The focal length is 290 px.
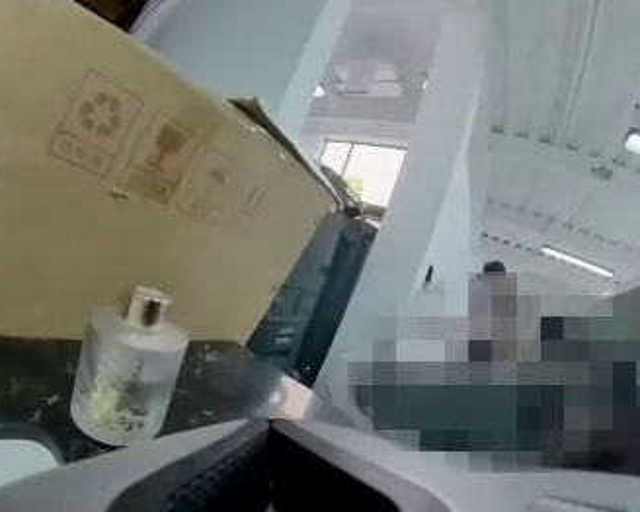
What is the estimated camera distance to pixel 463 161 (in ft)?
4.580

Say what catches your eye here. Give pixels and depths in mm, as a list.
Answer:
- bottle (129, 362): 135 mm

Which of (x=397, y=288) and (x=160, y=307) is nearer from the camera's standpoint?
(x=160, y=307)

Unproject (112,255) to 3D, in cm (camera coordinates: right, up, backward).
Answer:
(-18.2, 0.3, -22.1)

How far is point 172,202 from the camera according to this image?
0.249 meters

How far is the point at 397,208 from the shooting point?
1369mm

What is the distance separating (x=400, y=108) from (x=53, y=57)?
5.929 metres

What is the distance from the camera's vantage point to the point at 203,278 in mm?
320

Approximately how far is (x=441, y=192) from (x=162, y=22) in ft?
5.379

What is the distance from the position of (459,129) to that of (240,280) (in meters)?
1.354

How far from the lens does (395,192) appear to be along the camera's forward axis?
139.0 cm

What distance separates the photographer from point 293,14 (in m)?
0.696

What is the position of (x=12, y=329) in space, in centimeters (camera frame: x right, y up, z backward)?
(-25.9, -6.0, -16.5)

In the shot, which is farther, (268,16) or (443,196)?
(443,196)

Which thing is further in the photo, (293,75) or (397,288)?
(397,288)

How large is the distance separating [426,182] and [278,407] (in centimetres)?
126.6

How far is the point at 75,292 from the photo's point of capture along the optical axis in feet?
0.670

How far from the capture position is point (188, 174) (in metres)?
0.249
